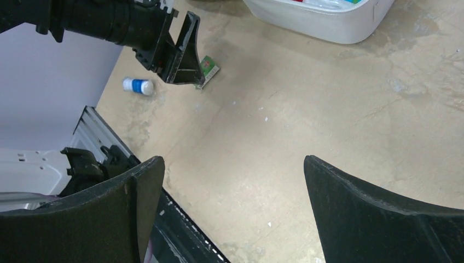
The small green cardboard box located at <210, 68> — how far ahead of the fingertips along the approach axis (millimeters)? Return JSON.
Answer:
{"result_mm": 295}
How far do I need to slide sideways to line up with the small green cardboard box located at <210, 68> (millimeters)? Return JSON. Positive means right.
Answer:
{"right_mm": -47}
